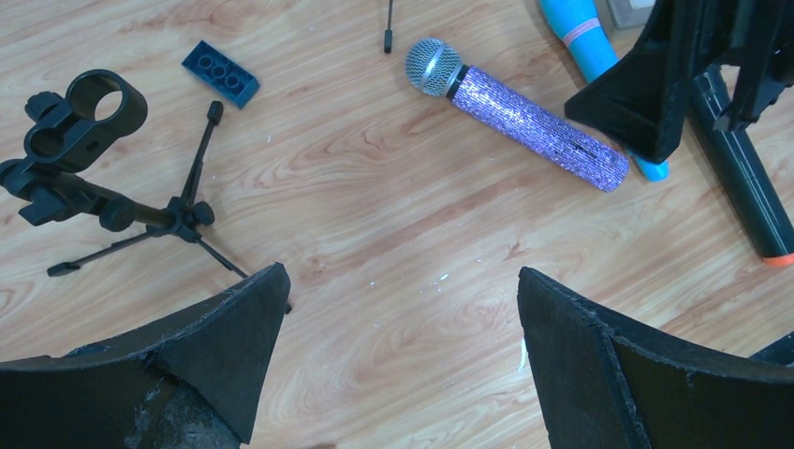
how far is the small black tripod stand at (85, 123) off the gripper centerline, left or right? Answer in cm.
15.5cm left, roughly.
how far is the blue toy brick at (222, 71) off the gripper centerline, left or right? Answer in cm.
17.6cm left, roughly.
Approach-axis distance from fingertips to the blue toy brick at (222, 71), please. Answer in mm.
The blue toy brick at (222, 71): 283mm.
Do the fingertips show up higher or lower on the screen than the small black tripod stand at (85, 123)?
In the shot, the fingertips appear lower than the small black tripod stand at (85, 123).
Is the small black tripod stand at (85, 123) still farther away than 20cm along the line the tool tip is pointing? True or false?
false
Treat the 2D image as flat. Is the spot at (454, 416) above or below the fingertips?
The spot at (454, 416) appears below the fingertips in the 2D image.
